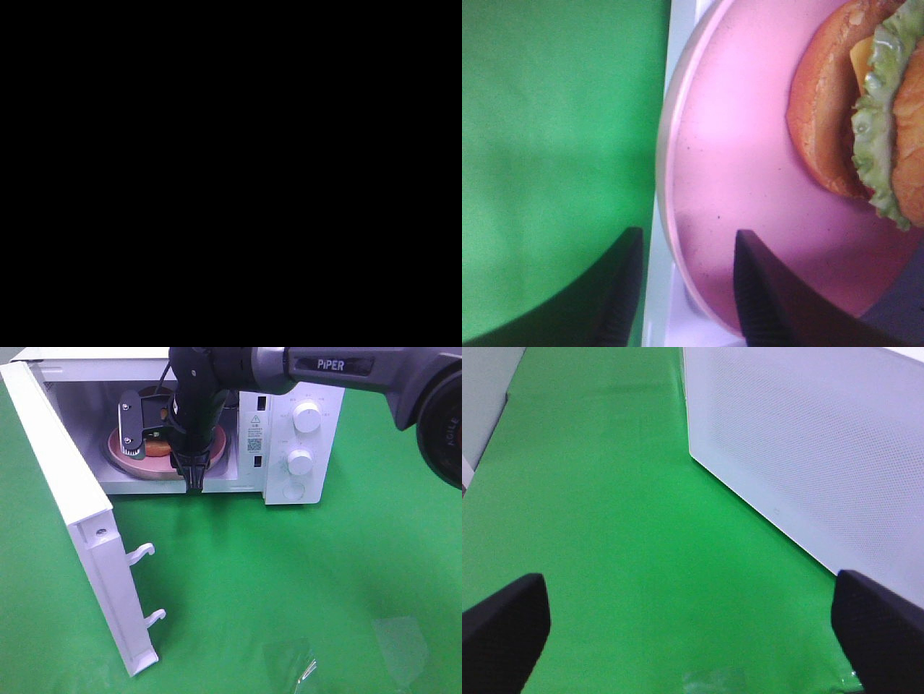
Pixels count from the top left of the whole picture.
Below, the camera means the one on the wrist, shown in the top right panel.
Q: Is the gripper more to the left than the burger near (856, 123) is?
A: yes
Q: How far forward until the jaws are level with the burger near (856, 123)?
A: about 49mm
